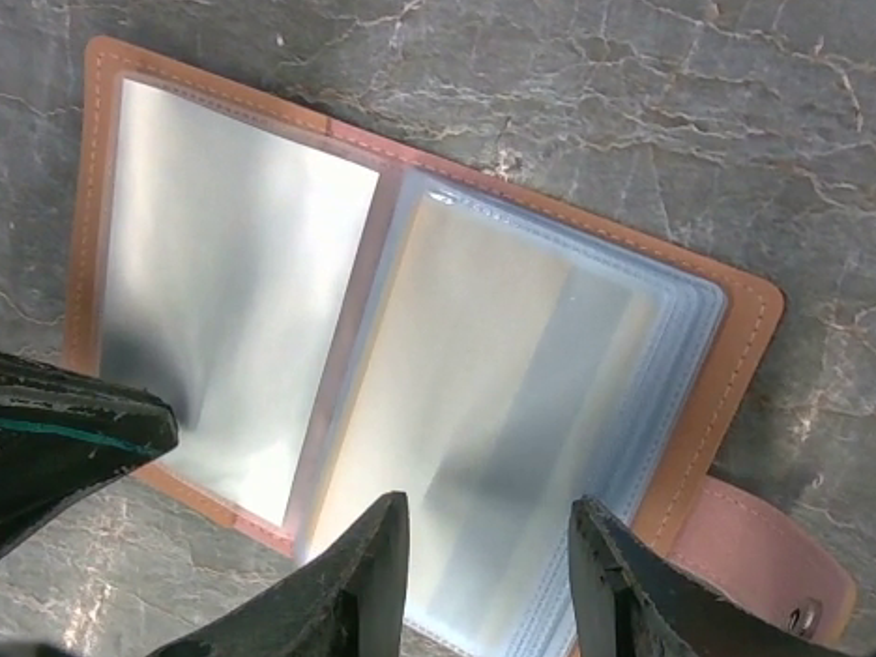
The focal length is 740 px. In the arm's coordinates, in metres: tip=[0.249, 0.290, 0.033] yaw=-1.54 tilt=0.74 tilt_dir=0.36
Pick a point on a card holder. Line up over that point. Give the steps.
Card holder: at (248, 334)
Going straight down, the gripper lands at: (501, 496)
Offset right in the image ≈ -0.062 m
Offset up in the image ≈ 0.034 m
Image right, in the arm's axes = (cos(yaw), sin(yaw)) = (cos(-1.54), sin(-1.54)) = (0.031, -1.000)
Image up, in the arm's axes = (-sin(yaw), cos(yaw)) = (1.000, 0.031)
Move = offset right * image right + offset up * image up = -0.062 * (0.031, -1.000) + 0.034 * (1.000, 0.031) = (0.032, 0.063) m
Target = tip + move = (0.249, 0.290) + (0.032, 0.063) = (0.281, 0.353) m
Distance to move = sqrt(0.032^2 + 0.063^2) = 0.071 m
Lined up before moving (within 0.02 m)? 0.071 >= 0.02, so no
